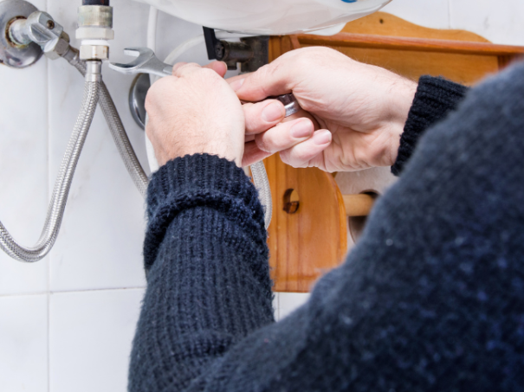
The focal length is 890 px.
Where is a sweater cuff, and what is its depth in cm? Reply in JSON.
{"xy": [198, 194], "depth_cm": 63.3}
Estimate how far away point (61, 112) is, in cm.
91.3
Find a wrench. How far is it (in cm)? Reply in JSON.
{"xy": [164, 68], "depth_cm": 85.1}
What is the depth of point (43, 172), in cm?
90.4
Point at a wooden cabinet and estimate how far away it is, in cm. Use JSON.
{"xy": [317, 189], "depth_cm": 90.0}
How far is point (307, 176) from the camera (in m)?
0.91
